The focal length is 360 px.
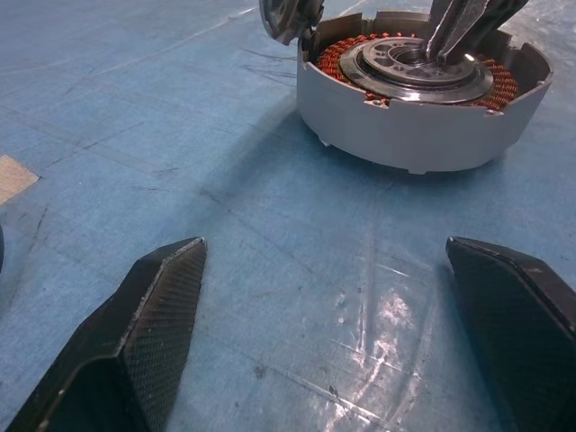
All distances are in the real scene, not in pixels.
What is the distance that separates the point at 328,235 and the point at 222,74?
0.125m

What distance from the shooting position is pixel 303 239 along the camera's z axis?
0.114 metres

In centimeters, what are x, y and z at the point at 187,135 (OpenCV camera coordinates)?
(-4.3, -3.5, 15.1)

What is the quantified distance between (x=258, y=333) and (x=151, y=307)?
0.034m

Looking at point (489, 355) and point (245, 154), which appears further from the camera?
point (245, 154)

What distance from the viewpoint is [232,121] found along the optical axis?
16.0 centimetres

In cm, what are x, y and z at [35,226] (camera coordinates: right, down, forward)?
(-8.3, 0.3, 11.4)

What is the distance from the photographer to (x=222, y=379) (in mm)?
85

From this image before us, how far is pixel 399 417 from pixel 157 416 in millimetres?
53

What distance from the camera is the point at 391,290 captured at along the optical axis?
0.102 m

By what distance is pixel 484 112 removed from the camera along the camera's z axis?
10.7cm

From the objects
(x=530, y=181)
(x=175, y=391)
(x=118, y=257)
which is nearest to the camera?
(x=175, y=391)

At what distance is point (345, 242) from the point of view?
0.113 metres

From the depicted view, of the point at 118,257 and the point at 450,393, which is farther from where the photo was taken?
the point at 118,257

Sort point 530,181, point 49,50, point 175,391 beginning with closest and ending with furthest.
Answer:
1. point 175,391
2. point 530,181
3. point 49,50

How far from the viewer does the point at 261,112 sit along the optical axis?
6.53 inches

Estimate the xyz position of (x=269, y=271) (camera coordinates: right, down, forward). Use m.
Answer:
(-0.006, 0.016, 0.105)

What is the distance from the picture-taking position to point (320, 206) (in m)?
0.124

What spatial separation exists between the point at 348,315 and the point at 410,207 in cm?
4.9

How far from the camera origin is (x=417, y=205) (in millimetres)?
126

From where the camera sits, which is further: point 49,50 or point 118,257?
point 49,50

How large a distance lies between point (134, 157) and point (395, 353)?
0.386ft

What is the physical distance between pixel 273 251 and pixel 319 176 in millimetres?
40
